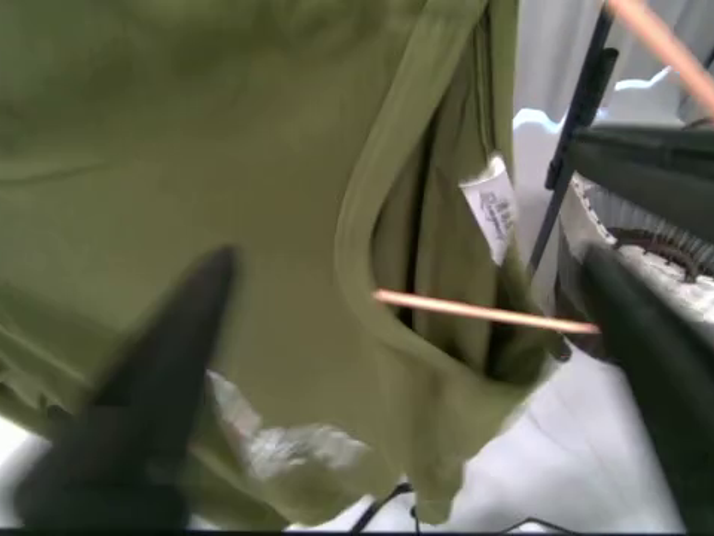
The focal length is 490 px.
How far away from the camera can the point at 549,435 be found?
113.4 cm

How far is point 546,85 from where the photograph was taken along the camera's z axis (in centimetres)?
159.9

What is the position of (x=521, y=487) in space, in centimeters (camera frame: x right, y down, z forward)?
(37.4, 49.9, 108.1)

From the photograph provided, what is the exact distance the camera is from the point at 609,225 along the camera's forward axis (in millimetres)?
1215

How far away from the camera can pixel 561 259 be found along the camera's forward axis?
1.137 metres

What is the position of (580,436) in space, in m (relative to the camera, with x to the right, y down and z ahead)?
(0.532, 0.401, 1.124)

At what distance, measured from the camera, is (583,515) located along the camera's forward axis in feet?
3.402

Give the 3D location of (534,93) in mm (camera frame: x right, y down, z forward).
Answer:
(610, -599, 1633)

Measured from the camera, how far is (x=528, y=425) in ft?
3.773

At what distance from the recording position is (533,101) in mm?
1665

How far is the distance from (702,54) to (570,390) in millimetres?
1366

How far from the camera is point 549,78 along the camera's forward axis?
1568 mm

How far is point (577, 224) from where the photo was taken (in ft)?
3.189
